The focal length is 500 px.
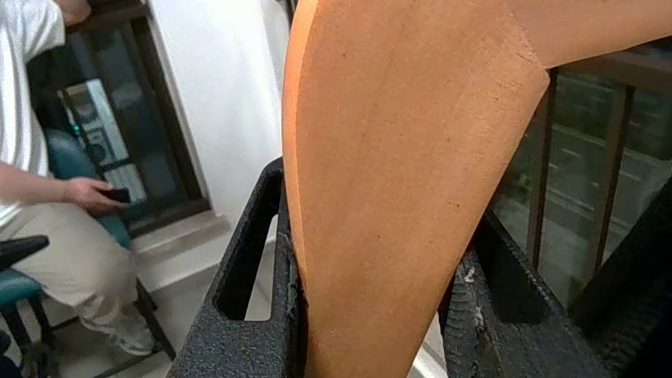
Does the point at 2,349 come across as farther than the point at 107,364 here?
No

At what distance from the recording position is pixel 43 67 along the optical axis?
4.886 ft

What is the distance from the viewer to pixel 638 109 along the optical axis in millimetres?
682

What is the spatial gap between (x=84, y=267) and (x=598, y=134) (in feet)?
3.683

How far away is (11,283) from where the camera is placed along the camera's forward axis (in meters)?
1.203

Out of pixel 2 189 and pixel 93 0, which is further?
pixel 93 0

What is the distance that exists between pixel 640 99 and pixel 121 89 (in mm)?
1518

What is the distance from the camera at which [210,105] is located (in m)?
1.783

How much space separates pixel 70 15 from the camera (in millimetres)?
1311

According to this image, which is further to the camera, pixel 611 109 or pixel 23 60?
pixel 23 60

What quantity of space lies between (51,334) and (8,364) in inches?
44.85

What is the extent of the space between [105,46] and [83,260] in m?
0.742

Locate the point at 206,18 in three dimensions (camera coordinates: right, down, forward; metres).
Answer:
(-0.423, -0.557, 1.623)

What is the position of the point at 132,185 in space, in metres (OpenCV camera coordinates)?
(-0.746, -0.016, 1.827)

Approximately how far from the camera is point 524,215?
0.968 metres

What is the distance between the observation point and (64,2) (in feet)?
4.155

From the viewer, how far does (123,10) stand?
1.452 meters
